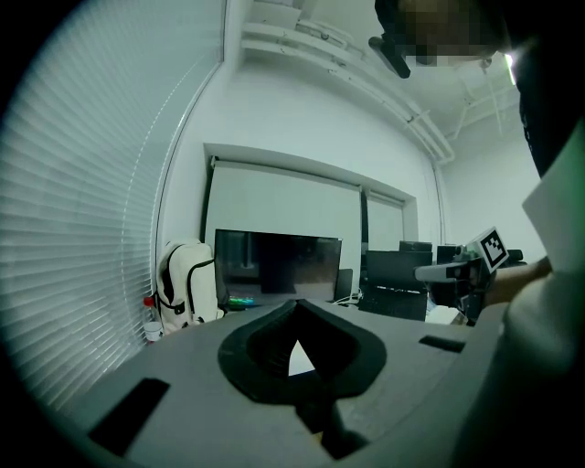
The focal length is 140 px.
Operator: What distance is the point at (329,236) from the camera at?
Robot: About 1109 millimetres
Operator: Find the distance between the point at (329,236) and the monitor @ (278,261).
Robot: About 615 millimetres
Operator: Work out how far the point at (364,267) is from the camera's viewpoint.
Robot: About 1261 millimetres
